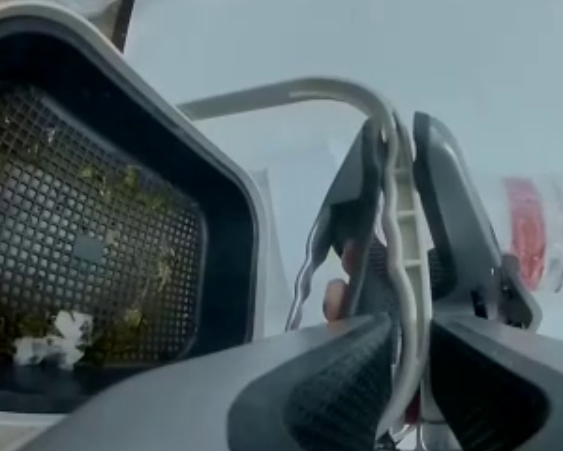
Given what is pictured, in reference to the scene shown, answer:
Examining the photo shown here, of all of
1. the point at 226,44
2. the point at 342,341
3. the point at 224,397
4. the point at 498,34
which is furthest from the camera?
the point at 226,44

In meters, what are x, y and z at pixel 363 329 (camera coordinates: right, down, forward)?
(0.027, 0.039, 0.100)

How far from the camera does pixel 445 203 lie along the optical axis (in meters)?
0.10

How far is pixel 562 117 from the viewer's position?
40.6cm

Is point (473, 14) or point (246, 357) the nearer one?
point (246, 357)

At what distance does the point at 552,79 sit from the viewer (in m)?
0.41

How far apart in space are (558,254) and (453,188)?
1.495ft

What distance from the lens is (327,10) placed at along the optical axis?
2.087 ft

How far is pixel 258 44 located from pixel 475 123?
0.61 meters

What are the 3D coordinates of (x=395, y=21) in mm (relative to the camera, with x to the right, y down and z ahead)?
(249, -522, 569)

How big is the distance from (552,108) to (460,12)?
1.182ft

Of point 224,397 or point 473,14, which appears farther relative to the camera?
point 473,14

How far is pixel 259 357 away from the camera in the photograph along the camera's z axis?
8.7cm

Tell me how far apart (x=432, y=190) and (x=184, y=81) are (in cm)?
85.4

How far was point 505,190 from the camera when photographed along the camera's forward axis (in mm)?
404

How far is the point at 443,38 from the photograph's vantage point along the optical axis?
522 millimetres

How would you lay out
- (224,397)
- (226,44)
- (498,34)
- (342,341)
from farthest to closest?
(226,44) > (498,34) > (342,341) > (224,397)

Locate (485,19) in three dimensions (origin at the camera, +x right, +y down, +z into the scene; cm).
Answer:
(48.2, -54.0, 47.8)

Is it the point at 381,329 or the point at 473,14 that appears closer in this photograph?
the point at 381,329

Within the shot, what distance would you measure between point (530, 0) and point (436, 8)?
0.988 feet

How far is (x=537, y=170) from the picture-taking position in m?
0.43

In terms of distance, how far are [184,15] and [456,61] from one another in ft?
2.74

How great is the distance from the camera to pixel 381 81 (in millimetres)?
580
